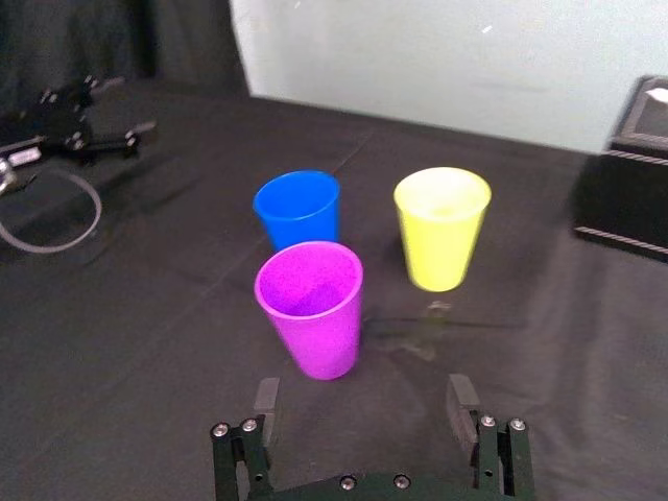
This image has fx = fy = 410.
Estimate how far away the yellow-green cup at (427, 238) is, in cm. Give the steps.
True size ~ 9.4 cm
Edge pixels: (413, 282), (451, 168)
Size in the image = sqrt((451 - 413)**2 + (282 - 168)**2) = 120 px
Distance from the camera = focal length * true size / size in the image = 410 * 9.4 / 120 = 32.1 cm
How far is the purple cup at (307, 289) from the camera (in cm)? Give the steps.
True size ~ 8.8 cm
Edge pixels: (303, 371), (311, 241)
Size in the image = sqrt((311 - 303)**2 + (371 - 241)**2) = 130 px
Distance from the camera = focal length * true size / size in the image = 410 * 8.8 / 130 = 27.8 cm
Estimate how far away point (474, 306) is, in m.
0.318
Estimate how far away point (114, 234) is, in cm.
44.4
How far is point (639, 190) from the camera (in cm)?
30.3
